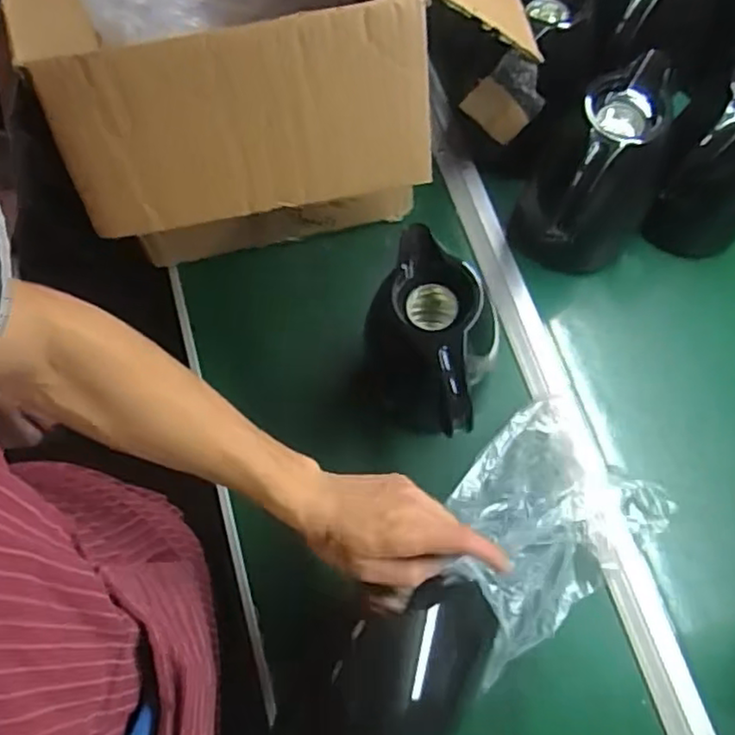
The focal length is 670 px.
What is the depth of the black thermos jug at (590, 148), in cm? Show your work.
Edge pixels: (660, 53), (544, 267)
Physical span ≈ 24.8 cm
Apparent span = √((660 - 544)² + (267 - 53)²) = 243 px
Depth = focal length × physical span / apparent span = 670 × 24.8 / 243 = 68.4 cm
